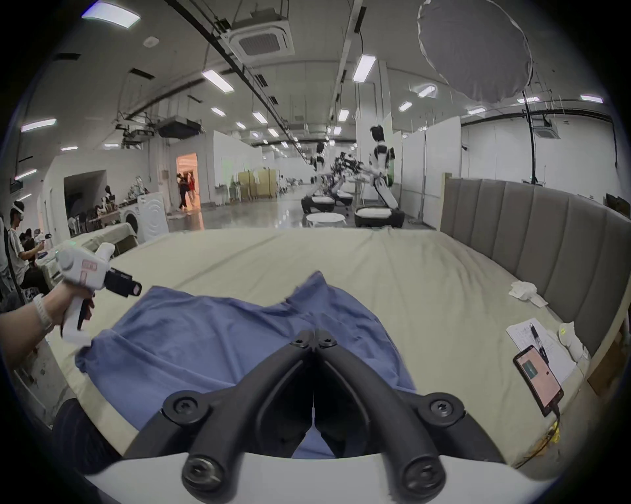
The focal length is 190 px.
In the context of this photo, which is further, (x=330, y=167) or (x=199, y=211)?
(x=199, y=211)

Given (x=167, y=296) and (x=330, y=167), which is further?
(x=330, y=167)

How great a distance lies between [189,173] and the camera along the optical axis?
6.092 metres

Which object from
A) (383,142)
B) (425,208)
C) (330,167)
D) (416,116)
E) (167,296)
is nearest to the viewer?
(167,296)

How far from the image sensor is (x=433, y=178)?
2.508 m

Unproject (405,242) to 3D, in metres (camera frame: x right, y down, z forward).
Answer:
(0.428, -0.047, 0.826)

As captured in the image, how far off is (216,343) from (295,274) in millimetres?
313

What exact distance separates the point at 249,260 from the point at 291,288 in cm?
26.1

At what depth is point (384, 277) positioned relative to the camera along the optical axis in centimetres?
52.5

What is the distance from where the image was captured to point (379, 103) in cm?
448.4

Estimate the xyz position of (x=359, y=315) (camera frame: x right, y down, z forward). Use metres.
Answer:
(0.085, 0.122, 0.341)

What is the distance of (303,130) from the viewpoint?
7.450 meters

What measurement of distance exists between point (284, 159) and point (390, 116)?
554.6cm

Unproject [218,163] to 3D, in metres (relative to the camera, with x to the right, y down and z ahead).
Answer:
(-3.774, -3.460, 6.110)

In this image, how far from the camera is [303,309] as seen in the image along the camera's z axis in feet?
1.202

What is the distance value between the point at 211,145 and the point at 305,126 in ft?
14.027

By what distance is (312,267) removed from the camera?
0.599 metres

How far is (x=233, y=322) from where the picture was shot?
1.092 feet

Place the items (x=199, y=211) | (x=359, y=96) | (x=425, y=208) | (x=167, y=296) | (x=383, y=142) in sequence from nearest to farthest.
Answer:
1. (x=167, y=296)
2. (x=383, y=142)
3. (x=425, y=208)
4. (x=359, y=96)
5. (x=199, y=211)

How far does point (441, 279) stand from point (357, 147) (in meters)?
5.972

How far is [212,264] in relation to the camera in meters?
0.621

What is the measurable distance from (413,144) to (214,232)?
379.4 centimetres

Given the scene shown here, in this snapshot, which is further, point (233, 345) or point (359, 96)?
point (359, 96)
